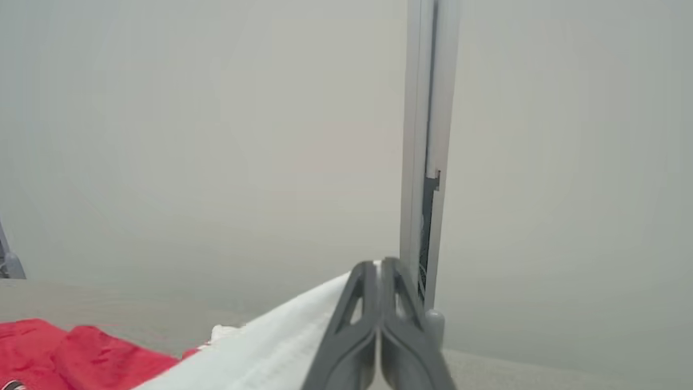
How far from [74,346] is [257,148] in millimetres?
447

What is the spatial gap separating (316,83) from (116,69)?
39.2 centimetres

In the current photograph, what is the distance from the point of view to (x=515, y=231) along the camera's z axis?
624 millimetres

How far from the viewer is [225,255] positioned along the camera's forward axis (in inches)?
31.76

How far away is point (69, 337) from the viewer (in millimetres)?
344

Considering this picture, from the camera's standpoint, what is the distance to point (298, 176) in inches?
28.08

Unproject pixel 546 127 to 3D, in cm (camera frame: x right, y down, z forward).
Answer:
(29.2, -9.9, 57.3)

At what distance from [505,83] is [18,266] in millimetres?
1198

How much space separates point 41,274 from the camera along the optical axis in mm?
997

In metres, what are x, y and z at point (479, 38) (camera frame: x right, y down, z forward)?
(0.189, -0.222, 0.576)

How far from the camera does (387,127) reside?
644 mm

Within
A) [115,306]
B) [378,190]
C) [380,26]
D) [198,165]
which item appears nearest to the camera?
[115,306]

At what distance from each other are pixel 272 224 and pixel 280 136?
0.545 feet

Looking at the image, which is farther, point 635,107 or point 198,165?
point 198,165

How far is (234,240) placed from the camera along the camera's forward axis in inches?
31.17

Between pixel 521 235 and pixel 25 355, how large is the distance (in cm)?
63.9

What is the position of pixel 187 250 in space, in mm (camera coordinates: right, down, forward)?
(-331, 117, 835)

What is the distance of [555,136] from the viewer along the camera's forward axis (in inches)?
22.46

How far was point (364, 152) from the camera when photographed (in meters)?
0.665

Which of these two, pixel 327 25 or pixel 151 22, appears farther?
pixel 151 22

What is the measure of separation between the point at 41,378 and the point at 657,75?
770 millimetres

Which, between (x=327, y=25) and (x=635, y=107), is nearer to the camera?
(x=635, y=107)

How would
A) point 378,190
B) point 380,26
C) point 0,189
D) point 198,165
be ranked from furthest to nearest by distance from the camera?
point 0,189
point 198,165
point 378,190
point 380,26
